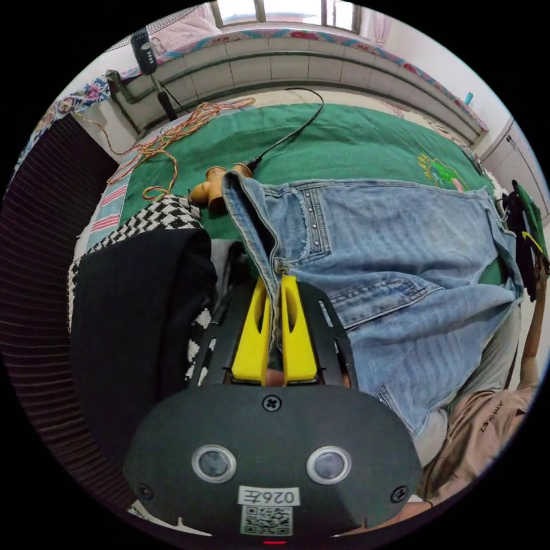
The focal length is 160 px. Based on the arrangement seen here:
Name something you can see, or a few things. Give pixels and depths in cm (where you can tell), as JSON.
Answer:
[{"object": "black garment", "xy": [137, 309], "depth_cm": 10.4}, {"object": "wooden socket", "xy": [212, 186], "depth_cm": 23.0}, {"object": "blue jeans", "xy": [389, 246]}, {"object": "person", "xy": [487, 418]}, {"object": "green blanket", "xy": [355, 143], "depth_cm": 28.1}]

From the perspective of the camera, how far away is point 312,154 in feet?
0.889

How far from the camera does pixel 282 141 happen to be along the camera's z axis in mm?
279

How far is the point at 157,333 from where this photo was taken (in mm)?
106

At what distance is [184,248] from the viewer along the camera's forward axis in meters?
0.129

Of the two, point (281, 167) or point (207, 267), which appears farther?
point (281, 167)

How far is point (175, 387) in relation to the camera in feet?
0.336

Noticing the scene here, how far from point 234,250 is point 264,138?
0.294 metres

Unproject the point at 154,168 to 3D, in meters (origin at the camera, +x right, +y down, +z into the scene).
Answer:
(-0.318, -0.287, 0.285)

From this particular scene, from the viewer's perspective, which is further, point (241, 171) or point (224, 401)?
point (241, 171)

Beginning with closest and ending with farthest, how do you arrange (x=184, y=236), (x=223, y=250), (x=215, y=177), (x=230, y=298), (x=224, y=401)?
(x=224, y=401) → (x=230, y=298) → (x=184, y=236) → (x=223, y=250) → (x=215, y=177)

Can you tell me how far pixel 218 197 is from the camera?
0.229 meters

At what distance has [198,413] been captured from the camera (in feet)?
0.133

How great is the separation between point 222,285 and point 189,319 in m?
0.058

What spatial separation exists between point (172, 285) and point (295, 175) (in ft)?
0.888

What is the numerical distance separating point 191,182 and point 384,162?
431 mm

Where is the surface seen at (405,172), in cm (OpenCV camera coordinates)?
(29.8, -25.1, 25.4)

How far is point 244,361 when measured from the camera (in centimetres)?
6.7
